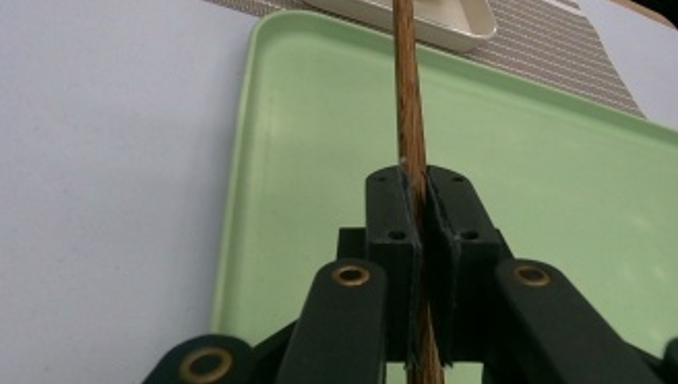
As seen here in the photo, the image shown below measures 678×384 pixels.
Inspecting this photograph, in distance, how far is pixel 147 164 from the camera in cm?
16.6

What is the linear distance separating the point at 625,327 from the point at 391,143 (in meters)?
0.139

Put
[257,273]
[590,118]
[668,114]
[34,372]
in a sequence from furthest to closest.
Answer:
[668,114] > [590,118] > [257,273] > [34,372]

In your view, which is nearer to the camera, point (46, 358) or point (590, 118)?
point (46, 358)

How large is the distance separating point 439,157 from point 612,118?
16.6 cm

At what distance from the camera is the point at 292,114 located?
20.2 cm

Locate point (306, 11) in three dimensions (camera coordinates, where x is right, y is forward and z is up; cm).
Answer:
(-1.6, 23.1, 9.4)

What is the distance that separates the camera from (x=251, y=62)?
7.59 inches

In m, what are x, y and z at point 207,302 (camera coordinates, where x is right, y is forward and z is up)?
(-0.041, 0.146, -0.035)

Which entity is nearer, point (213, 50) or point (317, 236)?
point (317, 236)

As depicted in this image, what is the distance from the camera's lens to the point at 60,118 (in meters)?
0.164

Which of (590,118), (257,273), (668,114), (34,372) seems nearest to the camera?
(34,372)

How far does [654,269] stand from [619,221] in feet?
0.100

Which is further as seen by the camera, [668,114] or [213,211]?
[668,114]

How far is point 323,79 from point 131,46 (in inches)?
3.37

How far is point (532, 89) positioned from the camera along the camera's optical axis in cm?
27.5

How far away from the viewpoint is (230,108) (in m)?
0.194

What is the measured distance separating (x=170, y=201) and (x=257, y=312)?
5.0 centimetres

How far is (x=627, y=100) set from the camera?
0.348m

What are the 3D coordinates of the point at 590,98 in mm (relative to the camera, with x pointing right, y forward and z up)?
(191, 326, 72)

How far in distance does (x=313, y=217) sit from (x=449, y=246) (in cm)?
10.2

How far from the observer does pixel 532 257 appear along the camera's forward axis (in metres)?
0.205

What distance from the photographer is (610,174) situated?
27.0 cm
